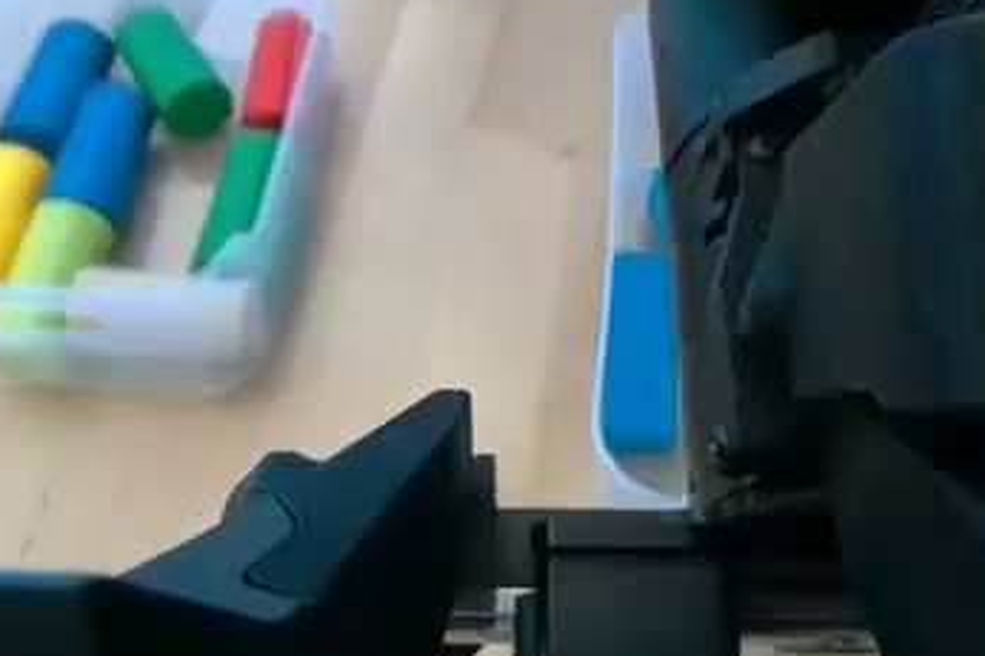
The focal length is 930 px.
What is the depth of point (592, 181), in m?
0.418
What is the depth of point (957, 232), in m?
0.076
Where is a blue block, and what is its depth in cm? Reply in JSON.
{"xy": [640, 369], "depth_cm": 33.7}
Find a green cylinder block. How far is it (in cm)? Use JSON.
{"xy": [169, 67], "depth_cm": 40.8}
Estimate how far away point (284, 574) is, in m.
0.060
